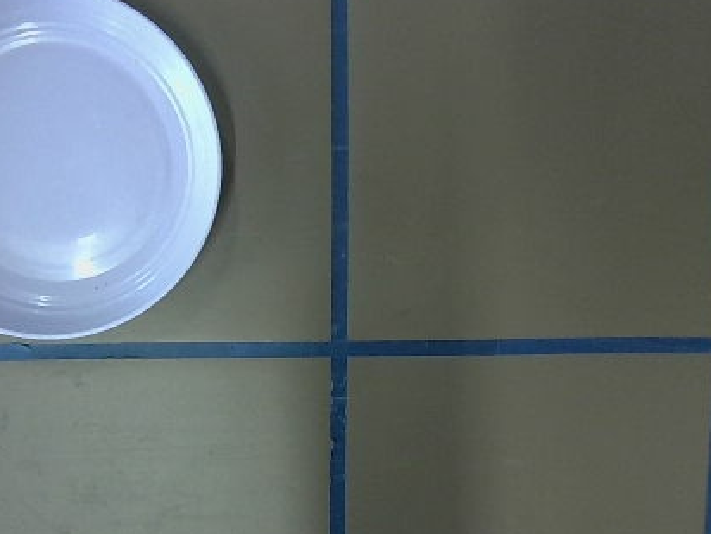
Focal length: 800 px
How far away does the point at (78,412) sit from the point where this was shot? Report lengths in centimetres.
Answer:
It's 47.6 cm away.
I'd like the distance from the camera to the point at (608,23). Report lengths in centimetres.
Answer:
It's 48.8 cm away.
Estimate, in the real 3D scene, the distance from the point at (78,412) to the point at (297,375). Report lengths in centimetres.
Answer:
It comes to 13.6 cm.
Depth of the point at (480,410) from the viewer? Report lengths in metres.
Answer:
I'd estimate 0.502 m.
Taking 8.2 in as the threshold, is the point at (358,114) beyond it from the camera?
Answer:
Yes.
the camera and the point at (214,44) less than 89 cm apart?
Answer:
Yes.
